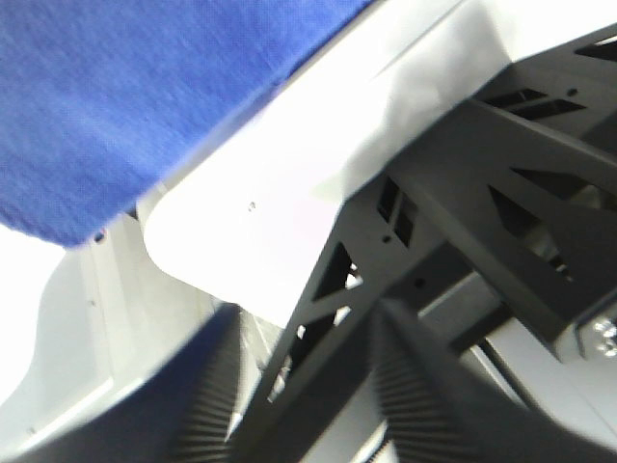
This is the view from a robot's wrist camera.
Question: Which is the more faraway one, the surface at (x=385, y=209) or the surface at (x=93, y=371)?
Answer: The surface at (x=93, y=371), I'd say.

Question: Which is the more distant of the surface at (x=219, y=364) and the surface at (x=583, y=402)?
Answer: Looks like the surface at (x=583, y=402).

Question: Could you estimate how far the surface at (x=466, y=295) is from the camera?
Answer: Roughly 12 inches.

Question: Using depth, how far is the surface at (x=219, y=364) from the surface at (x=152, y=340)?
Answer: roughly 32 inches

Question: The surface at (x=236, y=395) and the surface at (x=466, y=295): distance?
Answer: My estimate is 9 inches.

